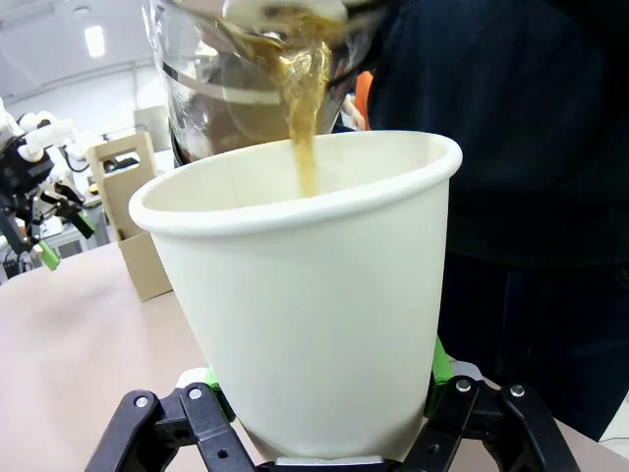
Question: Can you measure point (137, 86) to point (52, 358)?
[A] 372 inches [B] 158 inches [C] 242 inches [D] 103 inches
Answer: [C]

Question: What's farther from the viewpoint: point (49, 167) or point (40, 33)?
[A] point (49, 167) [B] point (40, 33)
Answer: [B]

Question: please estimate depth for point (100, 115)
[A] 510 inches [B] 193 inches [C] 118 inches [D] 313 inches
Answer: [B]

Question: I'd like to know the distance between point (40, 33) and point (130, 140).
[A] 637 inches [B] 160 inches [C] 80 inches [D] 319 inches
Answer: [B]

Question: the camera and point (35, 359) less than 30 inches apart?
[A] No [B] Yes
Answer: [B]

Question: Can you tell if point (130, 140) is more than 30 inches away from the camera?
[A] No [B] Yes
Answer: [A]

Question: Depth estimate for point (137, 86), please.
[A] 201 inches [B] 367 inches
Answer: [A]

